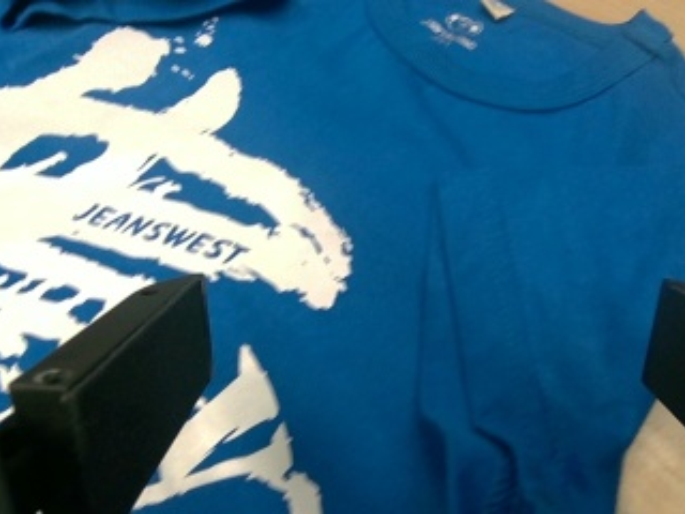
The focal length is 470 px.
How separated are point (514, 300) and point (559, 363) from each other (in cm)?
1.9

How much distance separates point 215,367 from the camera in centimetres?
12.3

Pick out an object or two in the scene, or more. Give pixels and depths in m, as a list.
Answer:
- T-shirt [525, 234]: 0.131 m

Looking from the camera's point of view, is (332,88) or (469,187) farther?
(332,88)

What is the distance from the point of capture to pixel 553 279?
12.2 cm

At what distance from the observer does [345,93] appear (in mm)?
173

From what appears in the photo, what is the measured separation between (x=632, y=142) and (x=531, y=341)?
0.087 meters

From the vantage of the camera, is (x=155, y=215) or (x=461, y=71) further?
(x=461, y=71)

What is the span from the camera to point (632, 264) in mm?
121

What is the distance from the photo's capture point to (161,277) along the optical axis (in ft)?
0.454

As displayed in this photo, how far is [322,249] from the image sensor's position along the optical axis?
0.457 feet

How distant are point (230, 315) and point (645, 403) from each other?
10.8 cm

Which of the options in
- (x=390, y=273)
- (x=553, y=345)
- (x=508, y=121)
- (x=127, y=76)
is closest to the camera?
(x=553, y=345)

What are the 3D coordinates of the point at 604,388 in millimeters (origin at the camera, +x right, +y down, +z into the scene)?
(63, 32, 107)

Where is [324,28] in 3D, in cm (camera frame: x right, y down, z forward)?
(-0.7, -9.5, 19.4)

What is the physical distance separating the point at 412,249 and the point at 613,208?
0.198 ft

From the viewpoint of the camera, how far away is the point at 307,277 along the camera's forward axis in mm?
135

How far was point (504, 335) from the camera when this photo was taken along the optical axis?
0.384 ft
